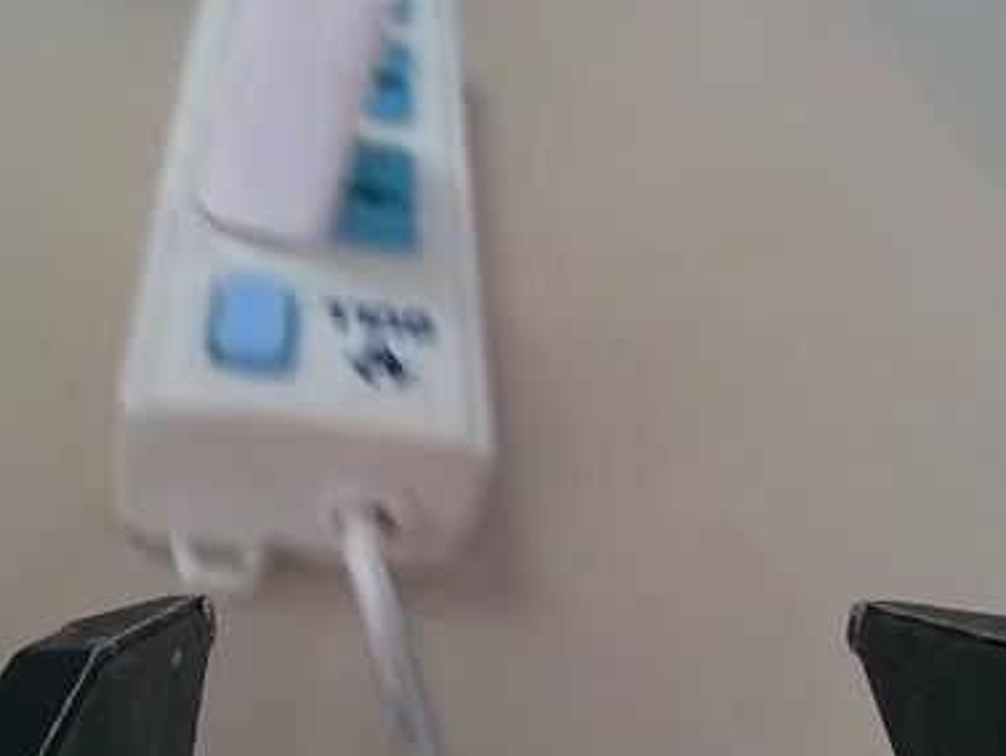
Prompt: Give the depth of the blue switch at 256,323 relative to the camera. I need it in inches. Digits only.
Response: 6.7

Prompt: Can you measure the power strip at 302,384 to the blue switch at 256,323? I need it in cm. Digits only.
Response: 1.3

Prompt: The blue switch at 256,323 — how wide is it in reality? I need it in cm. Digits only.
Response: 1.4

